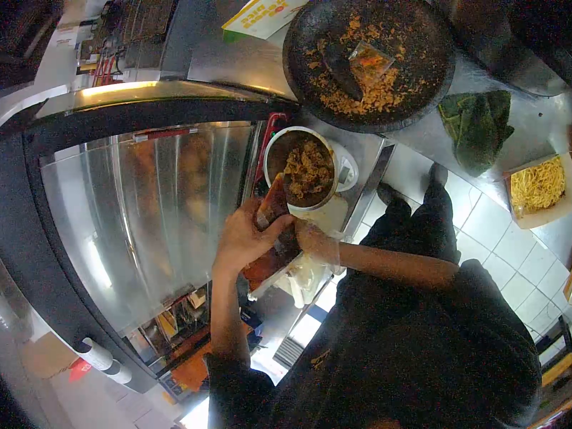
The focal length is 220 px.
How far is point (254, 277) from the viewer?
0.365 metres

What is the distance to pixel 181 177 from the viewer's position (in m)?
0.402

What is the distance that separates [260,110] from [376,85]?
23.5 cm

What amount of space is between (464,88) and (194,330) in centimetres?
108.7

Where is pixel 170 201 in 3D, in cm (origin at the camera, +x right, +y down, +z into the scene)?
(-23.5, -2.6, 40.6)

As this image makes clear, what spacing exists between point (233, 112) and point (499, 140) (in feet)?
1.756

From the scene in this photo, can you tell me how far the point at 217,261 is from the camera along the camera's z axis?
333mm

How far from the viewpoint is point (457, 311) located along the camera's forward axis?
0.787ft

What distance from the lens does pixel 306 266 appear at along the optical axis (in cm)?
63.9

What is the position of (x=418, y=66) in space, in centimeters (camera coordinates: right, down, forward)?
(23.9, -27.4, 28.2)

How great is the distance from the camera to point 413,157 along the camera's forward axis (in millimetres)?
1165

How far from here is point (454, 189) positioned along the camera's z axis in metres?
0.953

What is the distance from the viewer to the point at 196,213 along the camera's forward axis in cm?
45.9

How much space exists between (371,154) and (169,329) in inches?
52.65

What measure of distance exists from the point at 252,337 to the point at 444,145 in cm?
97.9

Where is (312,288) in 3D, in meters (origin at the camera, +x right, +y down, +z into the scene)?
(0.079, 0.226, 0.641)

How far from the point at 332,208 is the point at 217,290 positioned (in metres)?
0.343

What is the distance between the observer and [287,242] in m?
0.366
